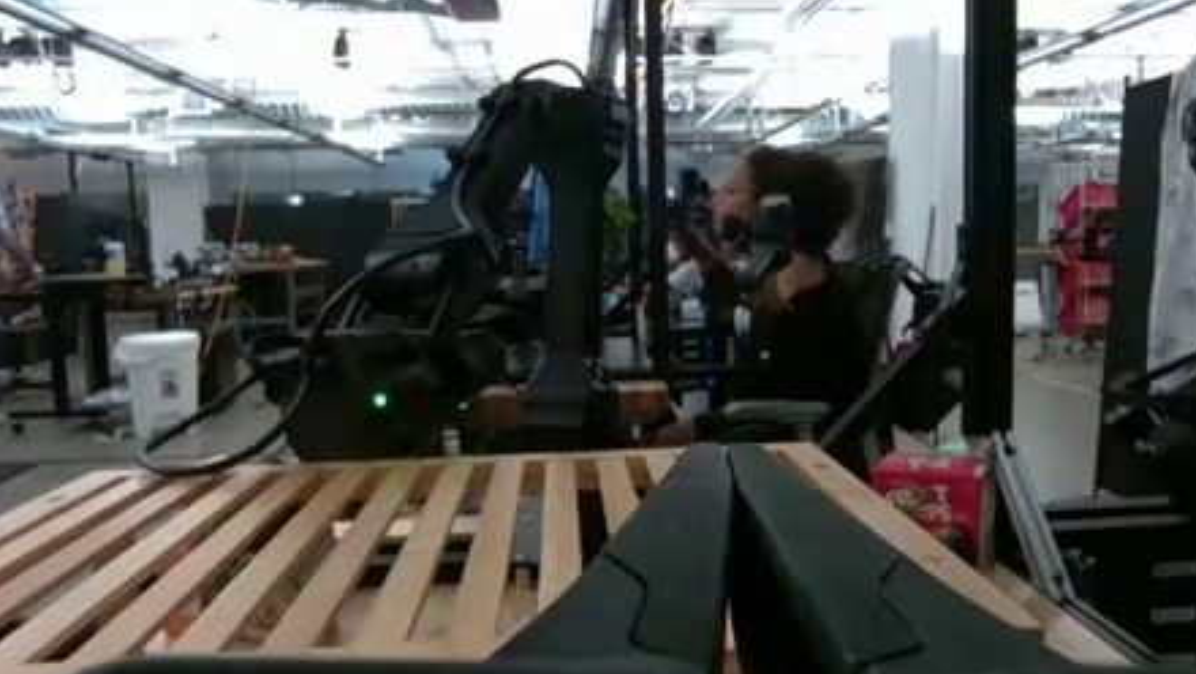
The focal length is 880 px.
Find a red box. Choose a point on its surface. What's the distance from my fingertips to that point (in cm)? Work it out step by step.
Where the fingertips would meet: at (734, 487), depth ≈ 11.0 cm
Red box: at (933, 487), depth ≈ 62.3 cm
Forward = object depth - fingertip depth = 62.3 - 11.0 = 51.3 cm
Right of the fingertips ≈ 18.9 cm
Down from the fingertips ≈ 9.0 cm
Straight-line distance = sqrt(forward^2 + right^2 + down^2) = sqrt(51.3^2 + 18.9^2 + 9.0^2) = 55.4 cm
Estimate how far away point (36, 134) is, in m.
5.057
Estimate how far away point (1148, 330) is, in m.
3.198
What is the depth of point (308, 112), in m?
5.097
